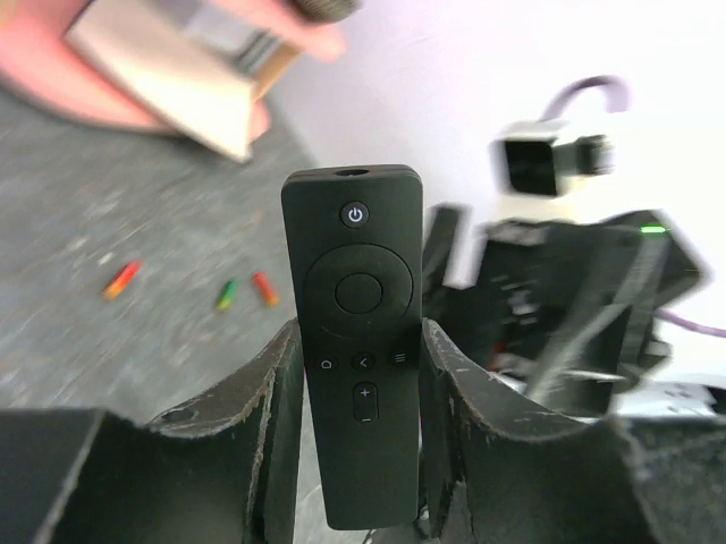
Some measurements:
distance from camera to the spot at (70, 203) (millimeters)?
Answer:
Approximately 385 mm.
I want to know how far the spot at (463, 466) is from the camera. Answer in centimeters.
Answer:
Somewhere near 7.5 cm.
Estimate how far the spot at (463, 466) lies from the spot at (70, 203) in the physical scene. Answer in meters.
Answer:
0.427 m
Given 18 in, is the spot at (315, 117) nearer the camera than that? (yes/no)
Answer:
no
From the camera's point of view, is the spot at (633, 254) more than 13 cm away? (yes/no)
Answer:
yes
